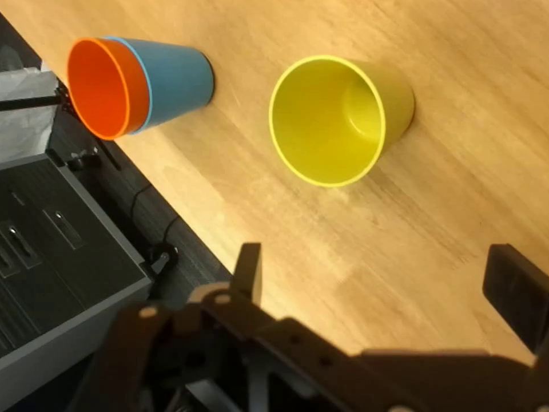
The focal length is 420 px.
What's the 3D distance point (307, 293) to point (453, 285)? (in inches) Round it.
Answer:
Roughly 6 in in a straight line.
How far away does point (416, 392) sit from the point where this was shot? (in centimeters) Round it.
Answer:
Its depth is about 8 cm.
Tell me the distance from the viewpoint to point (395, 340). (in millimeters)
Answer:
Close to 367 mm.
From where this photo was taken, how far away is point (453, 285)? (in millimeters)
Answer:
About 317 mm.
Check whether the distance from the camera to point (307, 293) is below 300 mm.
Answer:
nope
